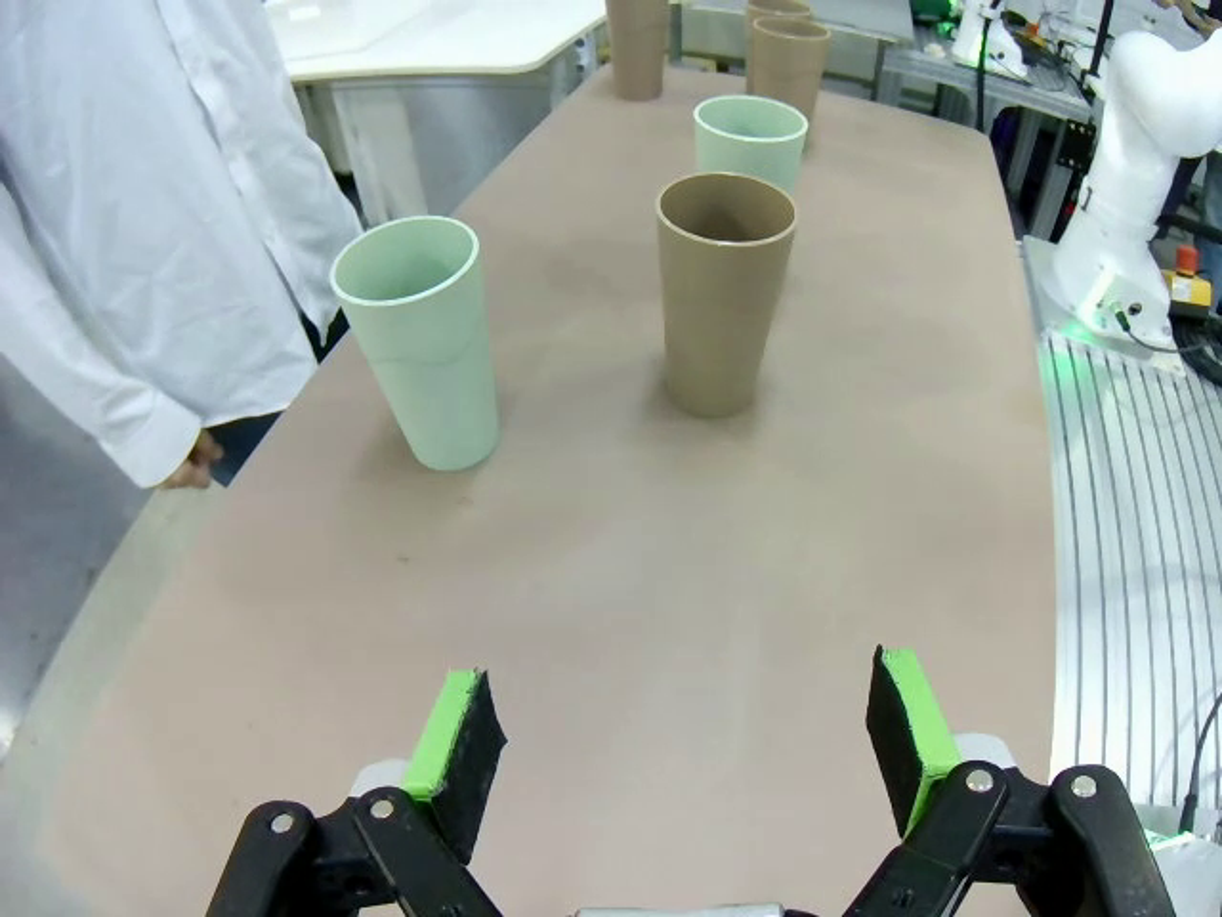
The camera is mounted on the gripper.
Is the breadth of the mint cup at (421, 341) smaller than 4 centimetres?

No.

